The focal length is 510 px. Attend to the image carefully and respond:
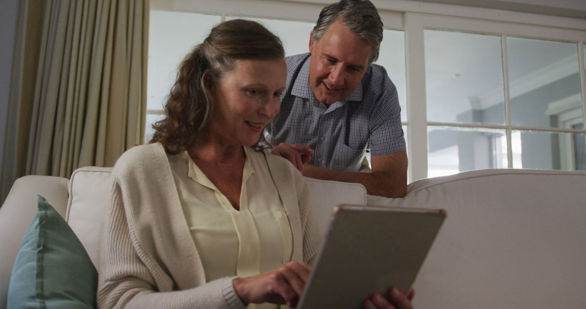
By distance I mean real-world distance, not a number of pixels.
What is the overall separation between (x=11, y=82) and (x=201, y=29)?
953 mm

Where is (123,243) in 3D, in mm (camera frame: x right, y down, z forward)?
(-342, 179, 1035)

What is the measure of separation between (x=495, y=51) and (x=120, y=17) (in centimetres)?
212

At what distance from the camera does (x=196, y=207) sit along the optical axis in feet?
3.79

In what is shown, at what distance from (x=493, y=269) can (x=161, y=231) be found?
97 centimetres

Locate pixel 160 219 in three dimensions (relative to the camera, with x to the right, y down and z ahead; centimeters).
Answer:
(-28, 14, 110)

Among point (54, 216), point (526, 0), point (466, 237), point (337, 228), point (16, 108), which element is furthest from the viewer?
point (526, 0)

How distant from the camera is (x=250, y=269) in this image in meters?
1.14

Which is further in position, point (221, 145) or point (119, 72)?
point (119, 72)

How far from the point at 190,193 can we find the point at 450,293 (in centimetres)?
80

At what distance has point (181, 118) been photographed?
4.19 feet

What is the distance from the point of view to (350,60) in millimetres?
1709

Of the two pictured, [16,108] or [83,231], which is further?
[16,108]

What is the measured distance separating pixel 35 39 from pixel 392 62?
1.85 metres

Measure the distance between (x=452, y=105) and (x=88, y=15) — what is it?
2005 millimetres

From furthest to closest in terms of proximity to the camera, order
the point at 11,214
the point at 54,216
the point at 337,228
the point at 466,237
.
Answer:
the point at 466,237, the point at 11,214, the point at 54,216, the point at 337,228

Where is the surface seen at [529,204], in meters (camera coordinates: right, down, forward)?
(0.73, 0.15, 1.57)

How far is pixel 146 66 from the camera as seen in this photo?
2.48 m

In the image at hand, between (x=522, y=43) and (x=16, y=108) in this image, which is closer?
(x=16, y=108)

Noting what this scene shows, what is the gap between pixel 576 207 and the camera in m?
1.59

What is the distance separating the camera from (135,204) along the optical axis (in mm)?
1082

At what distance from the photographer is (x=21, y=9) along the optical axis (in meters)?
2.20

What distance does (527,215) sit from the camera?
1.55 metres
